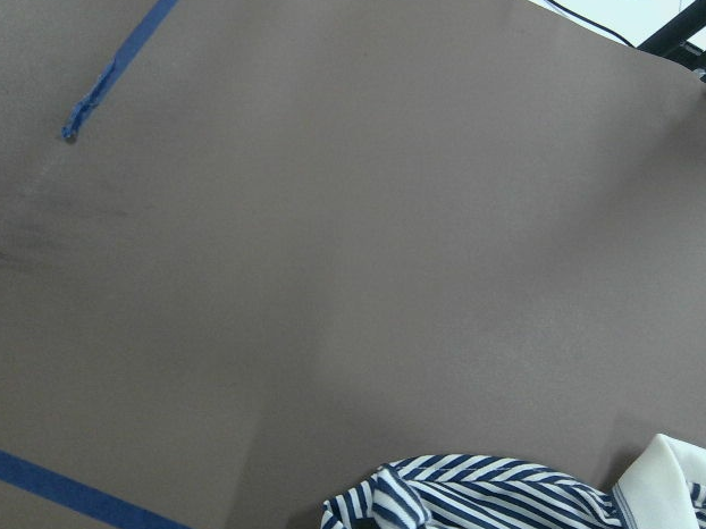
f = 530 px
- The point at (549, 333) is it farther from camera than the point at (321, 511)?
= yes
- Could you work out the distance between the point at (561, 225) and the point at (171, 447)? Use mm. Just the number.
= 249
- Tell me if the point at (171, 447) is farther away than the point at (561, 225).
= no
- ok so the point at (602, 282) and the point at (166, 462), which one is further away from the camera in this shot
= point at (602, 282)
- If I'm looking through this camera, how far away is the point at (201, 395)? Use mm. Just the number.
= 242
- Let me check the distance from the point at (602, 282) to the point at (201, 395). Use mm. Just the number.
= 234
